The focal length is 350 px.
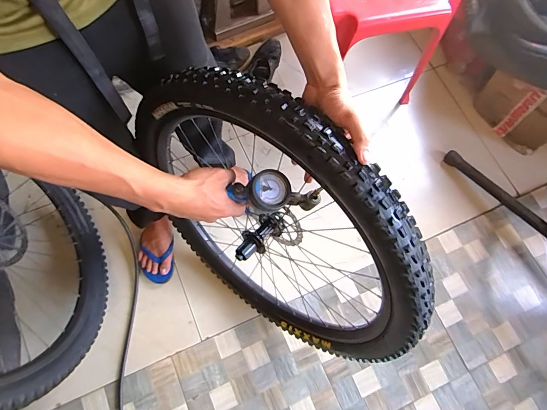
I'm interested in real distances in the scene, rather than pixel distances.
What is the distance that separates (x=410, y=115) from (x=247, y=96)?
1.074 meters

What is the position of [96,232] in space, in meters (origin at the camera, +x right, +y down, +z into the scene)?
(-0.564, 0.087, 1.099)

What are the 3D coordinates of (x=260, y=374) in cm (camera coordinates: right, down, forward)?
(-3.8, 49.3, 100.6)

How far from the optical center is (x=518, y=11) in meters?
1.033

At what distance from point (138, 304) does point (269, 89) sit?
84.3 centimetres

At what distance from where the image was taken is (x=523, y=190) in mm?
1227

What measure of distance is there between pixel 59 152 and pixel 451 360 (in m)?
1.131

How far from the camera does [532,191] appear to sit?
1.217 m

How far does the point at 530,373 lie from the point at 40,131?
132.6cm

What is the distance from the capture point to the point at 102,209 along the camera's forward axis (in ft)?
3.722

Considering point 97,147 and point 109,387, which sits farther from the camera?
point 109,387

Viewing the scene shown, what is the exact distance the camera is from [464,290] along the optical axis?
3.583 ft

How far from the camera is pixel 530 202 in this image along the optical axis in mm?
1201

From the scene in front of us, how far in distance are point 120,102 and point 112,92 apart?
36 millimetres

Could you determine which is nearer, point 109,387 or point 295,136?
point 295,136

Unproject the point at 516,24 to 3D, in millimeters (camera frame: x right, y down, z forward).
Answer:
(733, -543, 1039)

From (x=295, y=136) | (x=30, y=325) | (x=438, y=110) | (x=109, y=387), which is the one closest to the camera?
(x=295, y=136)

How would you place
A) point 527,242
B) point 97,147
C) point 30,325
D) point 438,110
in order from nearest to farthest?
1. point 97,147
2. point 30,325
3. point 527,242
4. point 438,110

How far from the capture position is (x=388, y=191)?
46.7 cm

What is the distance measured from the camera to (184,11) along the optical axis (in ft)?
1.875

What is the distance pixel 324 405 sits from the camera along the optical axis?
0.988m

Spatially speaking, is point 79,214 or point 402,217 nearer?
point 402,217

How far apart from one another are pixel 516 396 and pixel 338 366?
1.693ft
